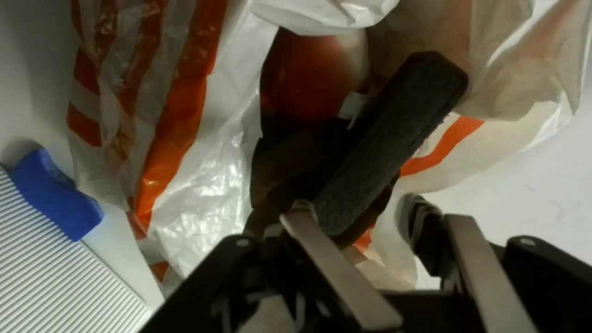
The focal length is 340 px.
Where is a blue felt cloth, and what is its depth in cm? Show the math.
Location: (46, 188)
Edge pixels: (21, 160), (90, 230)
Span in pixels = sqrt((90 - 21)^2 + (230 - 160)^2) = 98 px
Real span ≈ 11.5 cm
Distance from the camera = focal length * real span / span in pixels = 340 * 11.5 / 98 = 39.9 cm
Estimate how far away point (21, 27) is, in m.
0.342
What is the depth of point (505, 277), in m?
0.092
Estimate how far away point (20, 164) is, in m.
0.404
